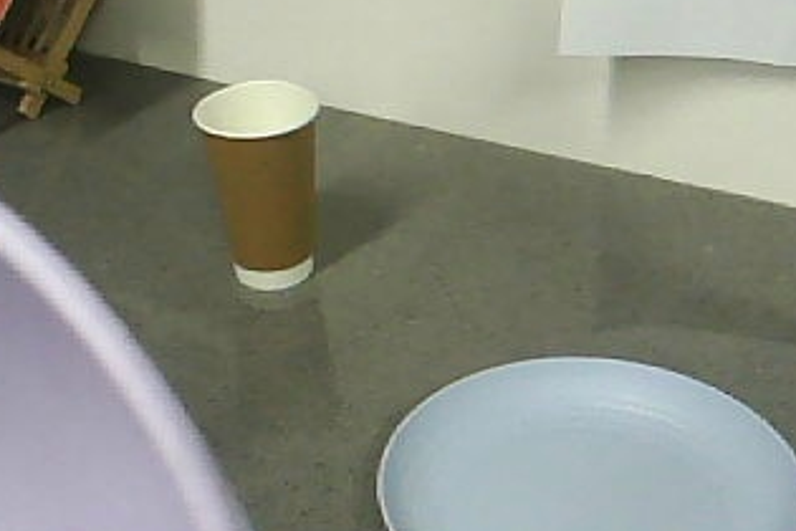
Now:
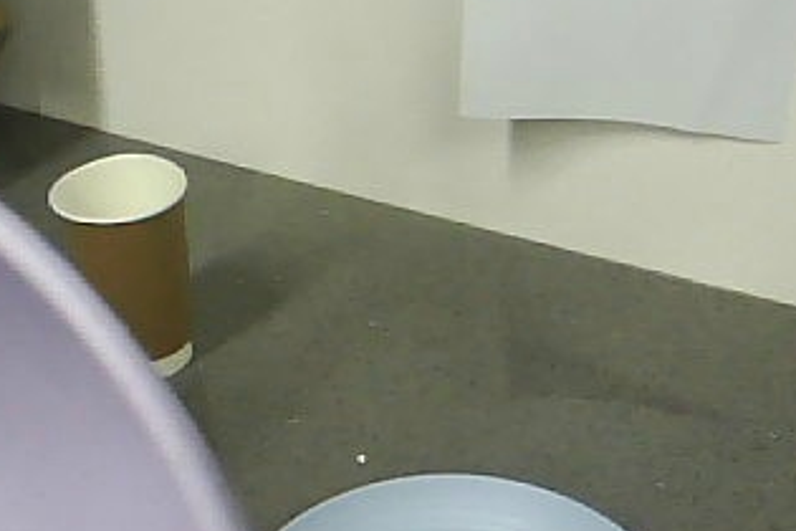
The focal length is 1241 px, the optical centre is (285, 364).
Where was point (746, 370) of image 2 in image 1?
out of view
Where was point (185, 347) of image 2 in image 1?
[308, 260]
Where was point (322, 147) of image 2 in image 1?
[418, 88]
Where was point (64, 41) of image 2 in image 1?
out of view
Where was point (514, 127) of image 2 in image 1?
[614, 64]
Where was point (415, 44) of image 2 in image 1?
out of view
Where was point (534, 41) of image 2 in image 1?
out of view
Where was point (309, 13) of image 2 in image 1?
out of view
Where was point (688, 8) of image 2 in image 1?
out of view
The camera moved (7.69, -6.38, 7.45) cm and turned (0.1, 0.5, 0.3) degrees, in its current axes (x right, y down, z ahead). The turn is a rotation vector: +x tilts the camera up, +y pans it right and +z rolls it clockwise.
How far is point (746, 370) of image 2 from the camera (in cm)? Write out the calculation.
In image 1: out of view, so can't triangulate
Depth ≈ 78.0 cm
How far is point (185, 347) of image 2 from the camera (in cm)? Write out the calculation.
In image 1: (308, 260)
Lens distortion: small
Corrected for the turn = (308, 260) rotated by (-0.1, -0.5, -0.3) degrees = (297, 262)
Parallax in x = 297 - 185 = 112 px
Pixels from centre = 297 - 285 = 12 px
Depth = (focal length · move right - pixels from centre · move ahead) / parallax = (1241 · 7.69 - 12 · 7.45) / 112 = (9543.29 - 89.4) / 112 = 9453.89 / 112 = 84.4 cm
